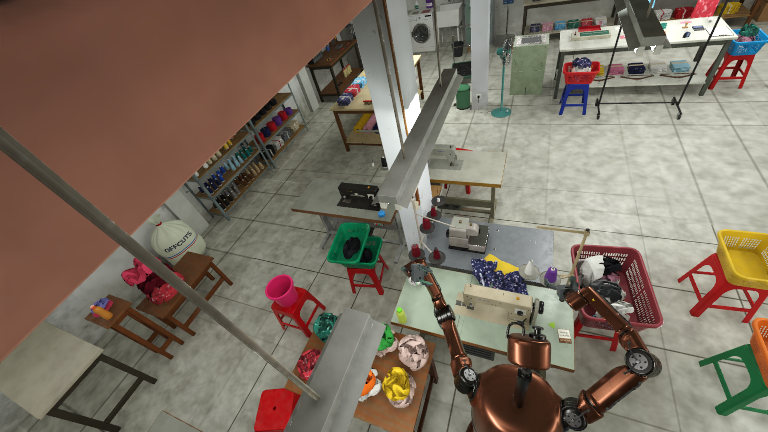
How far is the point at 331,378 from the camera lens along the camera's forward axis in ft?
2.838

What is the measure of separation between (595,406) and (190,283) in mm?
3597

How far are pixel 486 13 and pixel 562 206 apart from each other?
294.8 centimetres

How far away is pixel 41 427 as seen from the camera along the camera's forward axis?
3.157 m

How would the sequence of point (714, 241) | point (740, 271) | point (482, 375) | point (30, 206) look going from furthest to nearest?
point (714, 241), point (740, 271), point (482, 375), point (30, 206)

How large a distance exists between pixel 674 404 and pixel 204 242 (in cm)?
517.9

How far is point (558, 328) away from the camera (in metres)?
2.088

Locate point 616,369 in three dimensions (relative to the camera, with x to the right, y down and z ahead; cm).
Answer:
(98.2, 64.8, 134.0)

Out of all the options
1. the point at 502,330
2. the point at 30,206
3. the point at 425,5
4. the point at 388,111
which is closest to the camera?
the point at 30,206

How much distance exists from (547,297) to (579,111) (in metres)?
3.970

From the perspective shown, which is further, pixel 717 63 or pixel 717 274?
pixel 717 63

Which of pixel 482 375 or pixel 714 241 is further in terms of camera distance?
pixel 714 241

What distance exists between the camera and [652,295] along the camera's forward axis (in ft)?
6.981

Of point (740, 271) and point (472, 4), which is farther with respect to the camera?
point (472, 4)

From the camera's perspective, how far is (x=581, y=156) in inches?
167.19

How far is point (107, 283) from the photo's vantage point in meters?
3.800

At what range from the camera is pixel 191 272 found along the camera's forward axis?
3.495m

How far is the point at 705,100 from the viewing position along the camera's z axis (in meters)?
4.517

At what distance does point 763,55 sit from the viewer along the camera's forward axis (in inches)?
195.88

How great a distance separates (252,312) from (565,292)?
319.1cm

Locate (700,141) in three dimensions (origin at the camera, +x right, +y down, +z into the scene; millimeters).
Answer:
(3985, -938, 3995)

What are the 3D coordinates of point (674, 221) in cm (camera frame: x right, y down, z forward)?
(301.8, 5.7, 329.7)

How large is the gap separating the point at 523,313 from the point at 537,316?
0.602 feet
